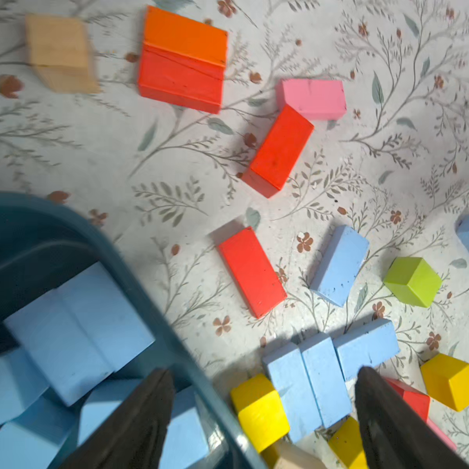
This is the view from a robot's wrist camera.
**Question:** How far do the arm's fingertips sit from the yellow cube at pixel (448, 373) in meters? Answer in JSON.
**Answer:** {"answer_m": 0.222}

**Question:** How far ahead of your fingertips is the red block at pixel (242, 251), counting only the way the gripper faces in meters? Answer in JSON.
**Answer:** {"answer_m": 0.104}

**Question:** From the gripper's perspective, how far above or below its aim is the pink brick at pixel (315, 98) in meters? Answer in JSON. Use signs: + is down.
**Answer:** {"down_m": -0.082}

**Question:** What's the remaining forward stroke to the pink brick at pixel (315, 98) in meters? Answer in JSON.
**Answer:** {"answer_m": 0.180}

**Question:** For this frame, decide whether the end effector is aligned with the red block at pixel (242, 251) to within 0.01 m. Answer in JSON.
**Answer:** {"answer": false}

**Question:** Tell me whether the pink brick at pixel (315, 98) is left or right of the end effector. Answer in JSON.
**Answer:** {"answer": "right"}

